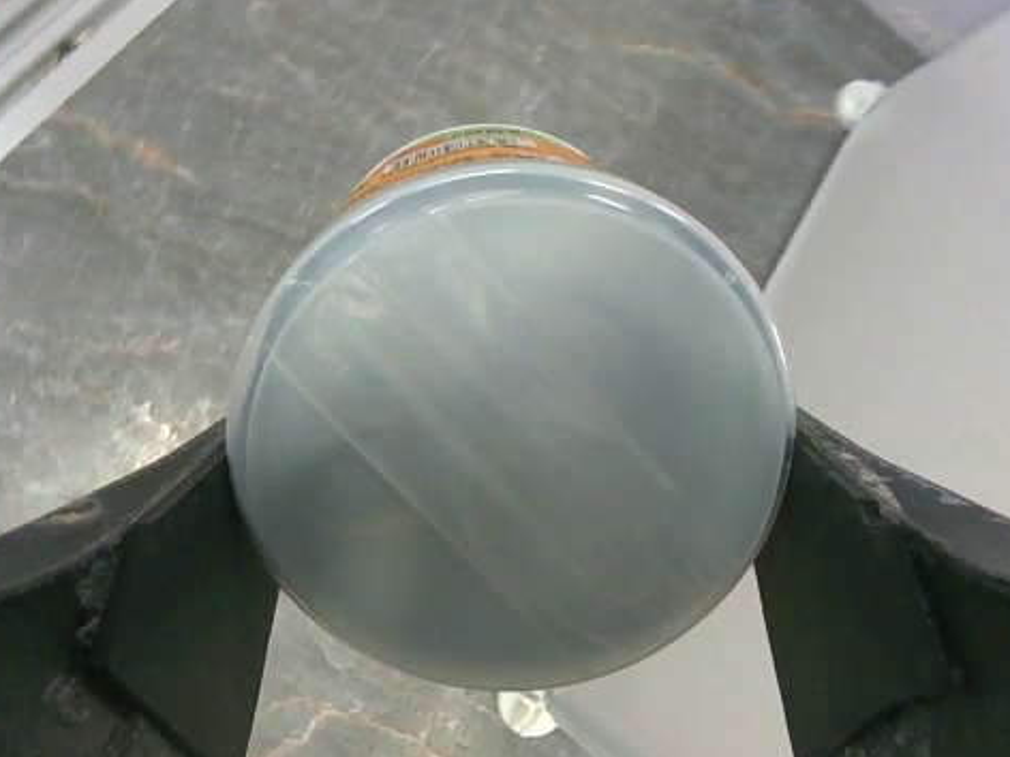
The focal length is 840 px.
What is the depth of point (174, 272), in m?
0.397
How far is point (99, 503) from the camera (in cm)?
9.7
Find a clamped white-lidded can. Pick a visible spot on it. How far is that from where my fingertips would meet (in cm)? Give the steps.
Where the fingertips would meet: at (520, 407), depth ≈ 14.9 cm
Clamped white-lidded can: at (510, 430), depth ≈ 10.7 cm
Ahead = object depth − fingertip depth = 10.7 − 14.9 = -4.2 cm
Right of the fingertips ≈ -0.1 cm
Down from the fingertips ≈ -0.2 cm
Straight-line distance = √(ahead² + right² + down²) = √((-4.2)² + (-0.1)² + (-0.2)²) = 4.2 cm
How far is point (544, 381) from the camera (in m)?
0.106
